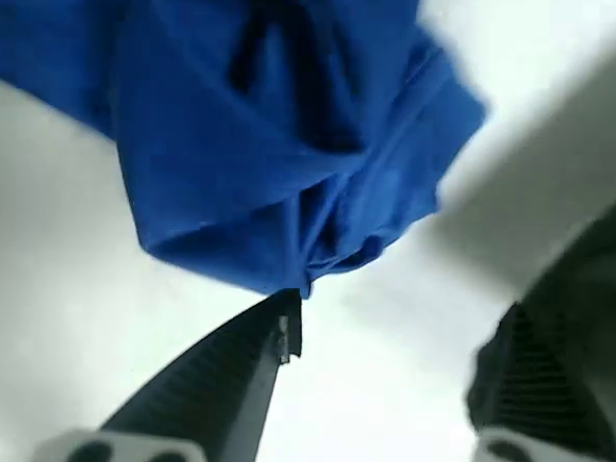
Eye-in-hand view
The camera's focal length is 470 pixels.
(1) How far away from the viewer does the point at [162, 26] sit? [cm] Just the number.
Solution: 14.2
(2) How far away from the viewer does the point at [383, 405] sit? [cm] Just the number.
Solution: 21.2
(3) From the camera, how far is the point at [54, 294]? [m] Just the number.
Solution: 0.201
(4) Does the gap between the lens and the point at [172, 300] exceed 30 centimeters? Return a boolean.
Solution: False
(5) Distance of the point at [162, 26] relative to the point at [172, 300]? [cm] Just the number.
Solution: 10.6
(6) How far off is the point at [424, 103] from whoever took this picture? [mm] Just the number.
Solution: 148
